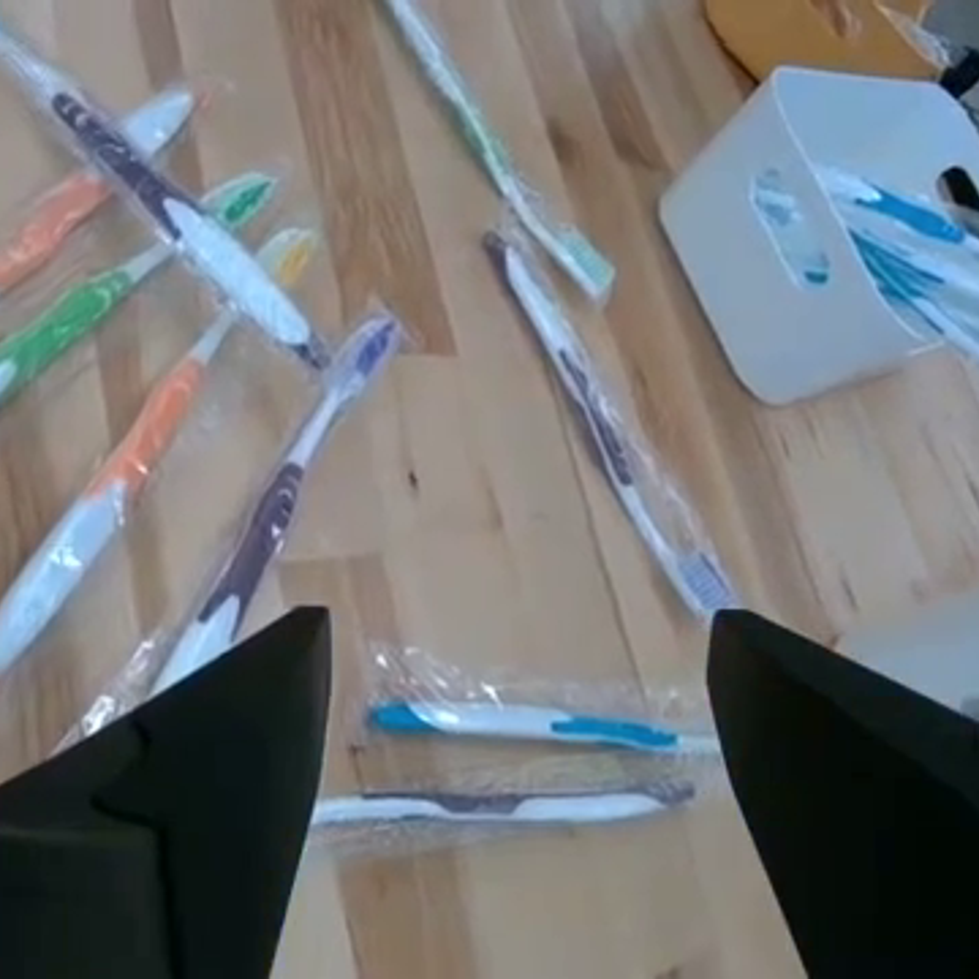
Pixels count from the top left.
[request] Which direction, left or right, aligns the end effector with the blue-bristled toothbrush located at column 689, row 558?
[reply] right
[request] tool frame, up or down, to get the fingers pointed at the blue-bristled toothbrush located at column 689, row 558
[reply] down
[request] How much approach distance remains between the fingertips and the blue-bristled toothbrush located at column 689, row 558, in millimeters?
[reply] 237
